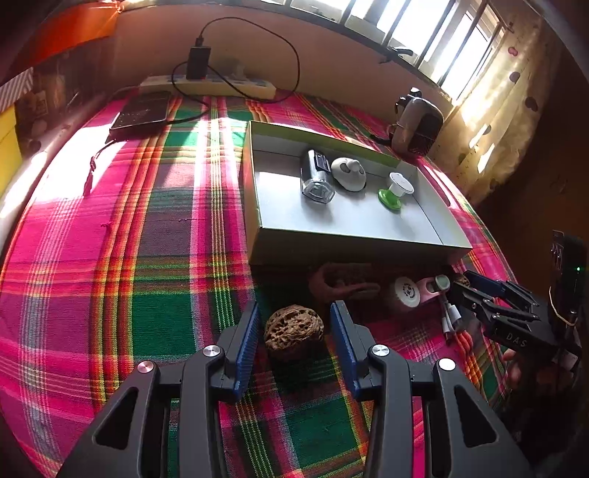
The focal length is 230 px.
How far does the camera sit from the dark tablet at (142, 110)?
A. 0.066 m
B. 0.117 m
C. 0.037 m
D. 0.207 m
D.

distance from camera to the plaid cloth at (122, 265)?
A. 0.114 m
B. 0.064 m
A.

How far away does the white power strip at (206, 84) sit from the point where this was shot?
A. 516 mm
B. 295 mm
B.

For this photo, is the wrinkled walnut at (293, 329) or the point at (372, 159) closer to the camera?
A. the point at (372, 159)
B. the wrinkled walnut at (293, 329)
B.

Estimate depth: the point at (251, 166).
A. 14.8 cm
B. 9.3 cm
A.

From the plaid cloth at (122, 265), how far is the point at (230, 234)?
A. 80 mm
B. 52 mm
A.

